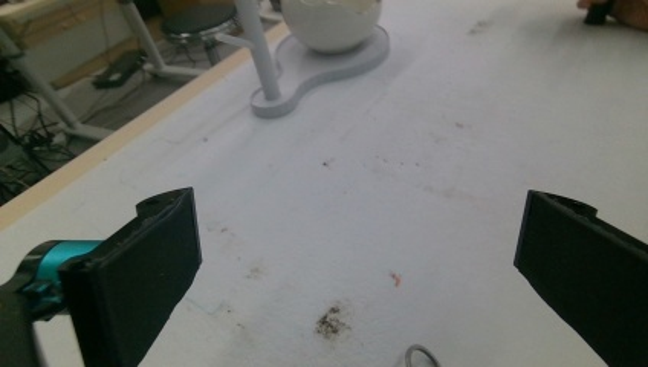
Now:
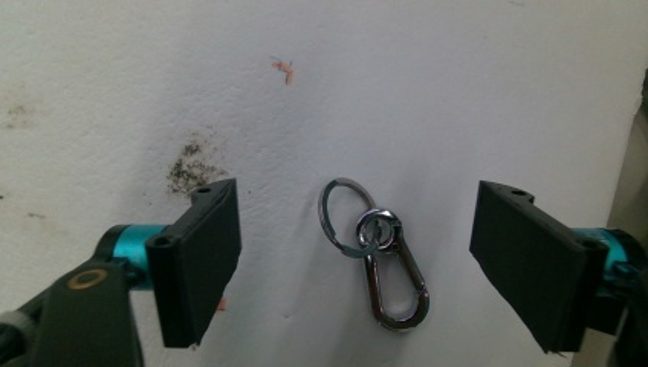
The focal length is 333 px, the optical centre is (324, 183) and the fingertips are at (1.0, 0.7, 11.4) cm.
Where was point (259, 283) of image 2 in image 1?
out of view
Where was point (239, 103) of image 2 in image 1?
[367, 291]
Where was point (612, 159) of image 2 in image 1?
out of view
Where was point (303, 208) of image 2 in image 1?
[394, 364]
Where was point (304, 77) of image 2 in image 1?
[407, 284]
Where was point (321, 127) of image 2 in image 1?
[414, 315]
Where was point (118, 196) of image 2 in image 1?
[286, 326]
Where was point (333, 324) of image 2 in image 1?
out of view
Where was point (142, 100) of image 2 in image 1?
[315, 278]
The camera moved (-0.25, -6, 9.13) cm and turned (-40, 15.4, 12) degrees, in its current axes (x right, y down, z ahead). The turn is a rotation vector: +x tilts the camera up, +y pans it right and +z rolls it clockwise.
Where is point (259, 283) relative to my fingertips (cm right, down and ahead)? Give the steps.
Match in image 1: out of view, so can't triangulate
Depth ~ 13.0 cm
Right of the camera = (x - centre x) * depth / focal length = (259 - 324) * 13.0 / 333 = -2.5 cm
Down from the camera = (y - centre y) * depth / focal length = (283 - 183) * 13.0 / 333 = 3.9 cm
From the fingertips = (right, down, depth) - fingertips = (-2.5, 3.9, 13.0) - (1.0, 0.7, 11.4) = (-3.5, 3.2, 1.6) cm
Is that point where the fingertips would close? no
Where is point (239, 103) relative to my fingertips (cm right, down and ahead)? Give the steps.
Match in image 1: (367, 291)
Lens distortion: small
Corrected for the turn = (367, 291) rotated by (40, -15.4, -12) degrees = (270, 47)
Parallax in y = 47 - 103 = -56 px
Pixels from centre = 47 - 183 = -136 px
Depth = (focal length * move down - pixels from centre * move ahead) / parallax = (333 * (-6) - (-136) * 9.13) / (-56) = (-1998 - (-1241.68)) / (-56) = -756.32 / (-56) = 13.5 cm
Right of the camera = (x - centre x) * depth / focal length = (239 - 324) * 13.5 / 333 = -3.4 cm
Down from the camera = (y - centre y) * depth / focal length = (103 - 183) * 13.5 / 333 = -3.2 cm
From the fingertips = (right, down, depth) - fingertips = (-3.4, -3.2, 13.5) - (1.0, 0.7, 11.4) = (-4.4, -3.9, 2.1) cm
Is that point where the fingertips would close? no
